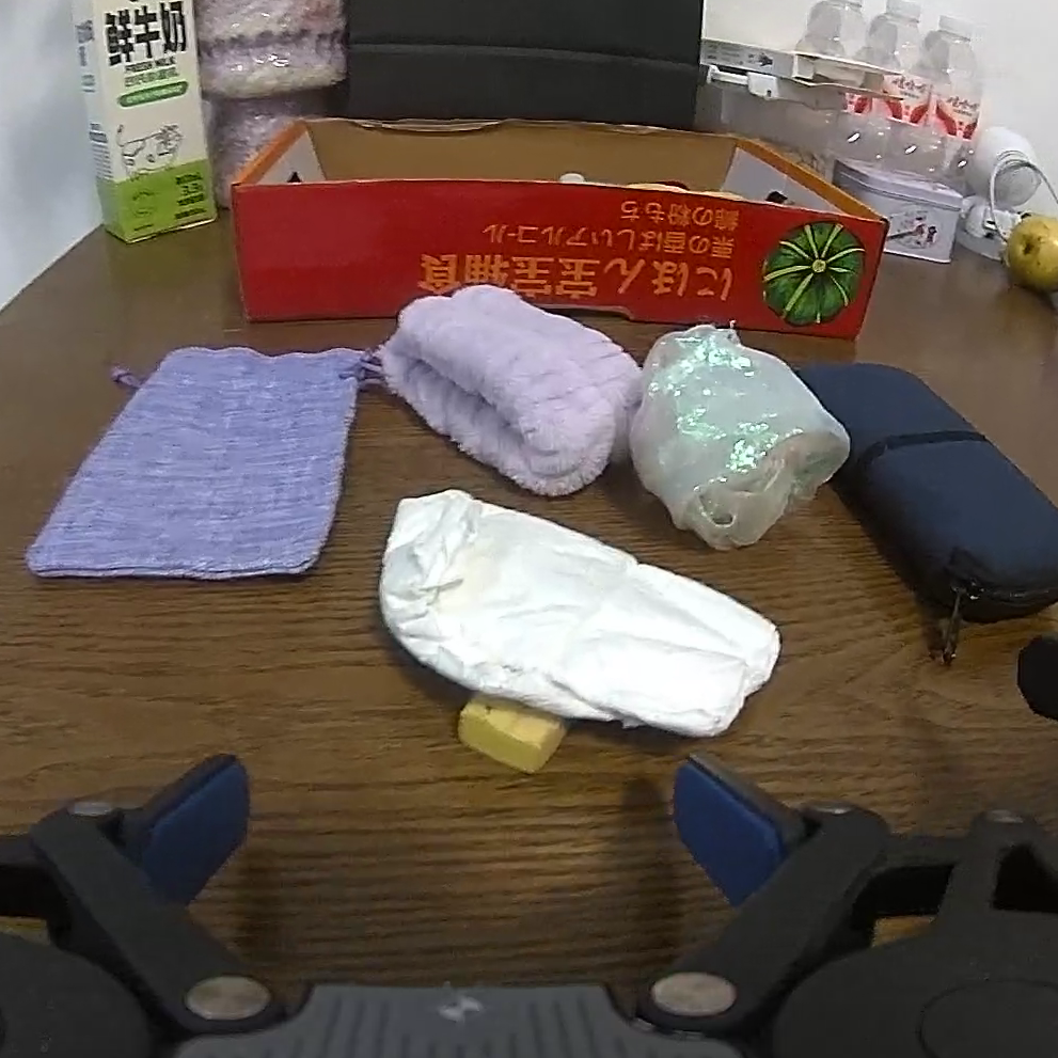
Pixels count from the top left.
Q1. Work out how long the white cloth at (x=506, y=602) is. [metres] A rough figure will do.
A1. around 0.10 metres

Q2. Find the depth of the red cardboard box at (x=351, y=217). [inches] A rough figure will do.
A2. around 13 inches

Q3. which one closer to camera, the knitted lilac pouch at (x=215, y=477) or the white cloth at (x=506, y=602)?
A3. the white cloth

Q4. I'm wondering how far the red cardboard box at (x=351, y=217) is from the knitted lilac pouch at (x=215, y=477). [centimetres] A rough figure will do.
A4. around 15 centimetres

